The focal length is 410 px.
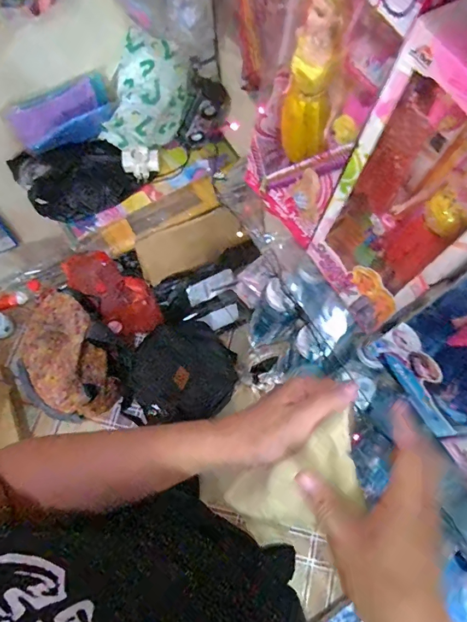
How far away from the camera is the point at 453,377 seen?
41.7 centimetres

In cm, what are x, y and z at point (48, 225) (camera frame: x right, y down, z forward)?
(-62.6, -28.9, 139.8)

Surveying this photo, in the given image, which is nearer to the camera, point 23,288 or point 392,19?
point 392,19

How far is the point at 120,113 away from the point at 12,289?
2.885ft

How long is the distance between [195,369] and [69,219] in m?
0.635

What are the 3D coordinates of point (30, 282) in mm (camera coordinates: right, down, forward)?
(-745, -104, 1520)

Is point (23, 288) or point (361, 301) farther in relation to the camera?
point (23, 288)

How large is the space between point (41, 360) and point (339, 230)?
996mm

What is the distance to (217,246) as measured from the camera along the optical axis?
3.722 feet

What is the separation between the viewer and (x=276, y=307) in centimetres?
72.2

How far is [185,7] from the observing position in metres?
0.618

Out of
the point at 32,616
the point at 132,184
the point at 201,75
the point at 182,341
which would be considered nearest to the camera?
the point at 32,616

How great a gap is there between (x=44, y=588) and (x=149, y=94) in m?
0.955

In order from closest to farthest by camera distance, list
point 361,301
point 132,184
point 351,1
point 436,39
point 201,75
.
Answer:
point 436,39 → point 351,1 → point 361,301 → point 201,75 → point 132,184

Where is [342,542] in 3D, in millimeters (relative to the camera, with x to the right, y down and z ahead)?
(78, 165, 295)

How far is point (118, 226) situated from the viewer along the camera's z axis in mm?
1071

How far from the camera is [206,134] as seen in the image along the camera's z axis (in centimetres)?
106.6

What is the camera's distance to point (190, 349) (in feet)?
4.605

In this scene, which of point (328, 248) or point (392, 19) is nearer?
point (392, 19)

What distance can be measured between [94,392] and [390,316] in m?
1.033

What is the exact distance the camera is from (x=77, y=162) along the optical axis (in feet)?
3.416

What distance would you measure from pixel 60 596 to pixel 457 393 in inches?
15.11

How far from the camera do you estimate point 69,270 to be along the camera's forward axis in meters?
1.302
